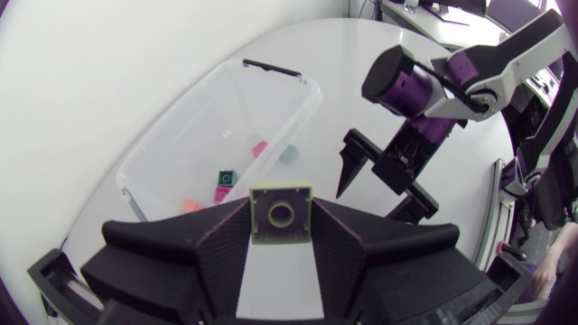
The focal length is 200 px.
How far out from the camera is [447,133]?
17.2 centimetres

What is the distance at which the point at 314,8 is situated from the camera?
0.897m

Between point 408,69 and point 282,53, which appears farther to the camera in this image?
point 282,53

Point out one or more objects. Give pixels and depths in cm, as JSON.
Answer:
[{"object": "lime brick", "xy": [281, 209], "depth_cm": 9.4}, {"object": "box", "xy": [194, 108], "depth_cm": 31.1}]

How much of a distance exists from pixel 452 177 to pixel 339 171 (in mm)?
259

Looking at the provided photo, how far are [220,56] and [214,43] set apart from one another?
0.058 metres

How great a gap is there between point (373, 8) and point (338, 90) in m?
1.285

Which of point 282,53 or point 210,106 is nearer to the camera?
point 210,106

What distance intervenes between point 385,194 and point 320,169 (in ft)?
0.440

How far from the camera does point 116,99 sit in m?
0.422

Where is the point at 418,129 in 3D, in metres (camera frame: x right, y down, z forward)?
(0.145, -0.019, 0.180)

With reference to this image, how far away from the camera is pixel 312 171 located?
0.384m

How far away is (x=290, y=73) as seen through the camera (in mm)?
274

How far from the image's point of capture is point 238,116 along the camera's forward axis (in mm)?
400

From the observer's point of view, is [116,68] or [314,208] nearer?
[314,208]

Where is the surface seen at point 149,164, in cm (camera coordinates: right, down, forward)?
(-20.4, 2.7, 27.2)

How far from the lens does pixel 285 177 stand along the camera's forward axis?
385mm

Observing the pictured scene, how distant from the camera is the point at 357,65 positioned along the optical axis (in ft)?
1.778
